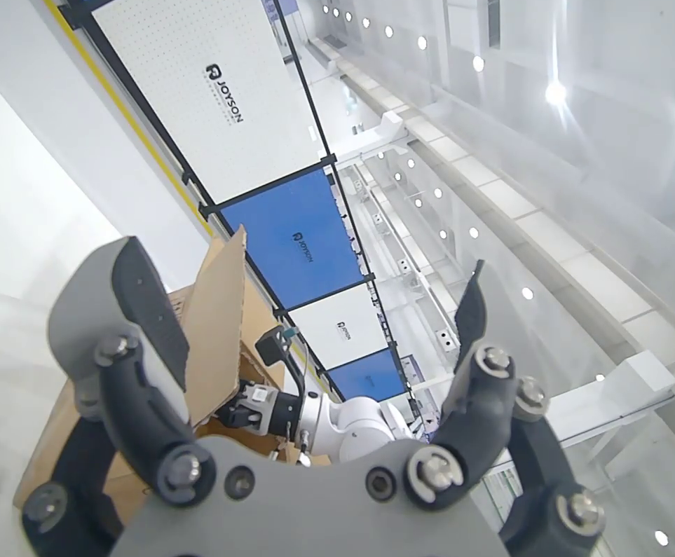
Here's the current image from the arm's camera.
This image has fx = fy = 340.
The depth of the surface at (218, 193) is 272.0 cm.
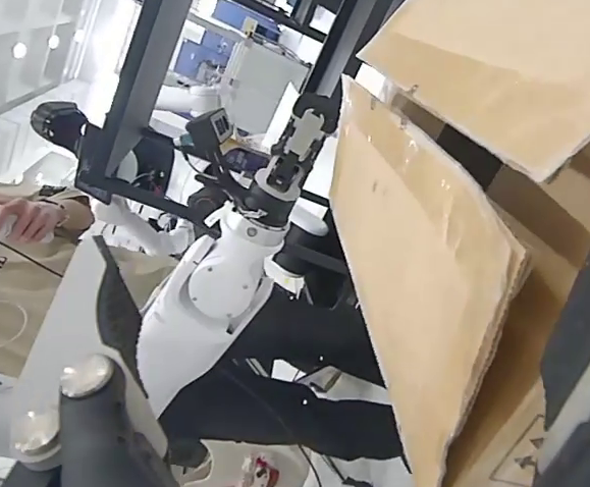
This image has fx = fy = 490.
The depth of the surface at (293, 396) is 99.7 cm.
